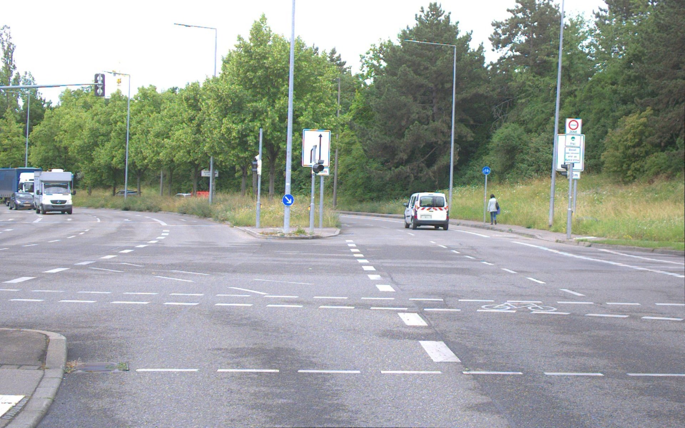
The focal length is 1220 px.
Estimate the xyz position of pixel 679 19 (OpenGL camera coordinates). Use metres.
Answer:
(19.17, 10.70, -69.06)

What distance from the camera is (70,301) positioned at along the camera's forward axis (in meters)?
16.6

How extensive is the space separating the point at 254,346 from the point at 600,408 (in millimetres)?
4156

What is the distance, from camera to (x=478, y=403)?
8.81 meters

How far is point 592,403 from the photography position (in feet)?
29.4

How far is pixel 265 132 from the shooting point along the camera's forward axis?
6102cm

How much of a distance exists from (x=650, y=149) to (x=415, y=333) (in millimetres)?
60287

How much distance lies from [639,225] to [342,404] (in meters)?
36.8

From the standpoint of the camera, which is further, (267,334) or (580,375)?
(267,334)

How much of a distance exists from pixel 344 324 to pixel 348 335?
4.13ft

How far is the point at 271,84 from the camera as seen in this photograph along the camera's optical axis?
62665 millimetres

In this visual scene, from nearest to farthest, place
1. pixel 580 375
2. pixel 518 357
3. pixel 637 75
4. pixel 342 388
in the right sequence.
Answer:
pixel 342 388 → pixel 580 375 → pixel 518 357 → pixel 637 75

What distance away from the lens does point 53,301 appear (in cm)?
1654

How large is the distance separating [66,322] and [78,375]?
11.8 feet

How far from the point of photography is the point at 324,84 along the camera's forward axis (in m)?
62.6

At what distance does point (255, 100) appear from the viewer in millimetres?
61867

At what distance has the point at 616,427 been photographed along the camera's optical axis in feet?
26.7

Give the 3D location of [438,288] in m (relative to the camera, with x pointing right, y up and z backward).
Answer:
(1.64, -1.30, -20.42)

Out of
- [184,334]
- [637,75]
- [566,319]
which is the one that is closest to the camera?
[184,334]

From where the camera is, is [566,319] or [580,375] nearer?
[580,375]

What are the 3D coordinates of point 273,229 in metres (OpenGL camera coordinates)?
(-2.53, -0.75, -46.29)

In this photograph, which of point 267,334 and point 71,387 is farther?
point 267,334

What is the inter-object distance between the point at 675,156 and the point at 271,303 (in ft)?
180
